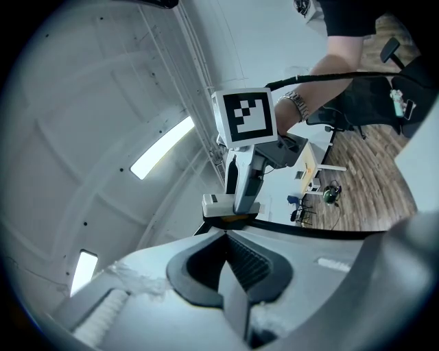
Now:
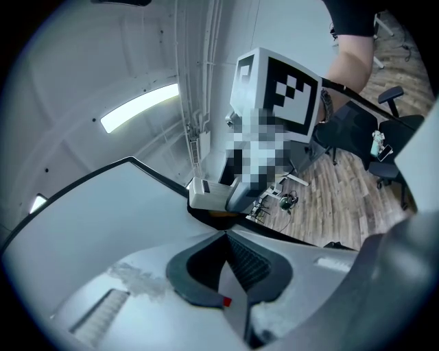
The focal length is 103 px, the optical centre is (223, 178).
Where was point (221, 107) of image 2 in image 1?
hidden
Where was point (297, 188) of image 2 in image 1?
[336, 176]
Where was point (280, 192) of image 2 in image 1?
[320, 187]
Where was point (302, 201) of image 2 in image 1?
[347, 189]
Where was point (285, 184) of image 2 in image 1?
[321, 177]
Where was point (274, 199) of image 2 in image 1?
[315, 195]
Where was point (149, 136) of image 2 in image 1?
[177, 171]
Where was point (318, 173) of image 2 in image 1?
[351, 153]
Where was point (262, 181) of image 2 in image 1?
moved
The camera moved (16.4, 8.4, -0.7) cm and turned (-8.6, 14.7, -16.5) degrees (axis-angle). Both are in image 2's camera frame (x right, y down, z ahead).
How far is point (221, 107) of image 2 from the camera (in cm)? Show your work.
Match in image 1: hidden, so can't triangulate
Depth by eye: about 233.1 cm
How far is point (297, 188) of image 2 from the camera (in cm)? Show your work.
Match in image 1: (336, 176)
Lens distortion: too large to triangulate
Depth by eye: about 226.2 cm
